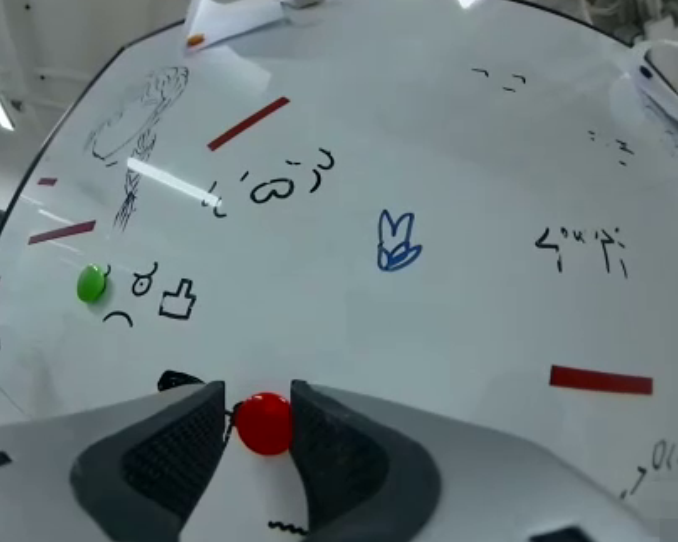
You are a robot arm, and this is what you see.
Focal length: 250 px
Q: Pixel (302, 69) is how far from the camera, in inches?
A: 8.1
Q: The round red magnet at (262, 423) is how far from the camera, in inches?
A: 4.1
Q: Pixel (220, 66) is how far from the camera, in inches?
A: 8.7
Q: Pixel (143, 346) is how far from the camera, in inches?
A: 4.7
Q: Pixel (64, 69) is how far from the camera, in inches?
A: 49.6
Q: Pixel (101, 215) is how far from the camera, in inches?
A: 6.0
